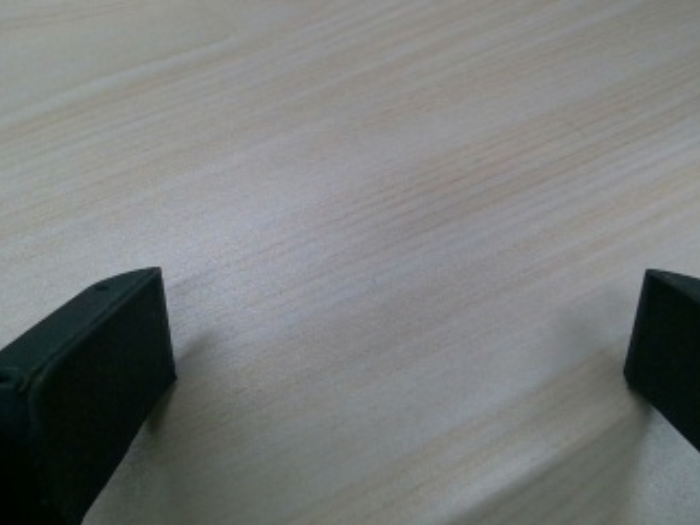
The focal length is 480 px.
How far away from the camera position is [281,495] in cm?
8.9

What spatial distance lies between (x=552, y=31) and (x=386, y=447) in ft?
0.426

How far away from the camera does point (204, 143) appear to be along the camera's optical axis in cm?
12.5

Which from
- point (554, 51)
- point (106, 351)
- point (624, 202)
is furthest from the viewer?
point (554, 51)

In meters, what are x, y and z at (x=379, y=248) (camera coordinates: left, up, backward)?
(-0.007, 0.003, -0.112)

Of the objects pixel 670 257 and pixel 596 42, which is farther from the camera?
pixel 596 42

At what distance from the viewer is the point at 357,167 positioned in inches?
4.79

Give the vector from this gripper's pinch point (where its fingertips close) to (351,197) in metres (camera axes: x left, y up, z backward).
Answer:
(0.010, 0.023, -0.004)

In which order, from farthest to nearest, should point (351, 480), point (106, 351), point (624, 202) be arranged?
point (624, 202), point (351, 480), point (106, 351)

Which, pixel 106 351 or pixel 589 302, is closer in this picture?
pixel 106 351

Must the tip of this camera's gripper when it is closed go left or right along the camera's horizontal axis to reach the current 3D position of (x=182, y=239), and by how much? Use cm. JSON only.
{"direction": "left", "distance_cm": 5.0}

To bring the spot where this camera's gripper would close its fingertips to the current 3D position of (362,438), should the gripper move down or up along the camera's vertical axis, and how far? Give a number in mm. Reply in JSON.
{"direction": "down", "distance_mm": 27}

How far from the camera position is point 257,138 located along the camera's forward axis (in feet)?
0.413

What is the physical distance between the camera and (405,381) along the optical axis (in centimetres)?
9.8

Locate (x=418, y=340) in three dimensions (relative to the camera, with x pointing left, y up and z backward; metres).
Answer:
(-0.015, -0.017, -0.102)

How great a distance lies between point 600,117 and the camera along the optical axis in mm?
129

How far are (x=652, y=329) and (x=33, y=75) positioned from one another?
0.166 m

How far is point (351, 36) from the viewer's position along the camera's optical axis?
0.142 metres

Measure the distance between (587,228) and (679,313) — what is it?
4.3 cm

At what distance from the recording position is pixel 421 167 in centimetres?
12.2

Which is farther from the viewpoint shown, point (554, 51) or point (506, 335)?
point (554, 51)

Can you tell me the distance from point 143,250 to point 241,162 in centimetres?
3.3

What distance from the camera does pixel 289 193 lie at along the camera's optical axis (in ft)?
0.388

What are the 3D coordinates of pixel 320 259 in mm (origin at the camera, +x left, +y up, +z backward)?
(7, 1, -111)

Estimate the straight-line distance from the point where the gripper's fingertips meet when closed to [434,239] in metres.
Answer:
0.016

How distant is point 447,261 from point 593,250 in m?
0.035

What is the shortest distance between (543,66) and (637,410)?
96 millimetres
